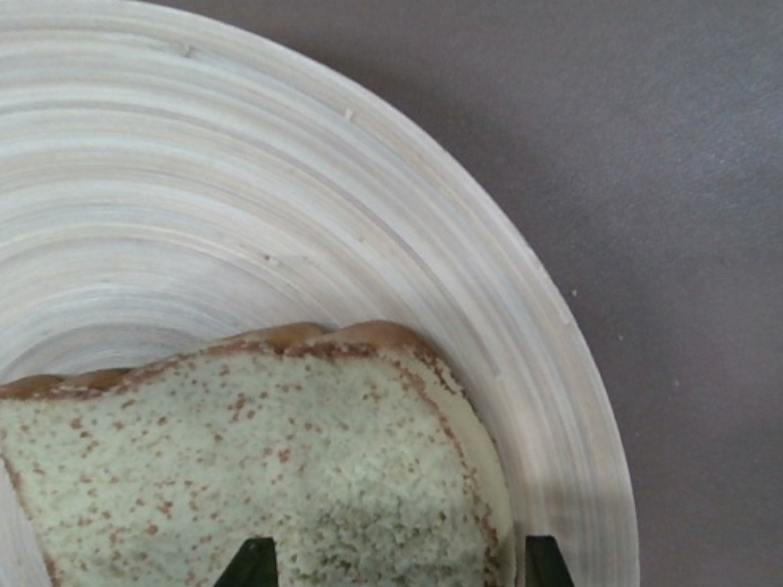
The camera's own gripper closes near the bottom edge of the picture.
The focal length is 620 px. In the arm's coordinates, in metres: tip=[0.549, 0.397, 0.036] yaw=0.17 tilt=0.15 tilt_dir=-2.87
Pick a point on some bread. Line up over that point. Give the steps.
Bread: at (248, 495)
Going straight down, the gripper lands at: (400, 562)
Gap right in the picture ≈ -0.040 m
Gap up in the picture ≈ 0.018 m
Picture right, in the arm's axes = (cos(yaw), sin(yaw)) = (cos(0.17), sin(0.17)) = (0.986, 0.169)
Picture up, in the arm's axes = (-sin(yaw), cos(yaw)) = (-0.169, 0.986)
Move = gap right × picture right + gap up × picture up = -0.040 × (0.986, 0.169) + 0.018 × (-0.169, 0.986) = (-0.042, 0.011) m
New position = tip + move = (0.549, 0.397) + (-0.042, 0.011) = (0.507, 0.408) m
Length of the move = √((-0.042)² + 0.011²) = 0.043 m
Lined up before moving (within 0.02 m)? 0.043 ≥ 0.02, so no
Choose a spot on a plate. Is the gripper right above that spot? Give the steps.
Plate: at (167, 161)
Going straight down, the gripper lands at: (400, 562)
Gap right in the picture ≈ -0.059 m
Gap up in the picture ≈ 0.106 m
Picture right, in the arm's axes = (cos(yaw), sin(yaw)) = (cos(0.17), sin(0.17)) = (0.986, 0.169)
Picture up, in the arm's axes = (-sin(yaw), cos(yaw)) = (-0.169, 0.986)
Move = gap right × picture right + gap up × picture up = -0.059 × (0.986, 0.169) + 0.106 × (-0.169, 0.986) = (-0.076, 0.095) m
New position = tip + move = (0.549, 0.397) + (-0.076, 0.095) = (0.473, 0.492) m
Length of the move = √((-0.076)² + 0.095²) = 0.122 m
Lined up (within 0.02 m)? 0.122 ≥ 0.02, so no
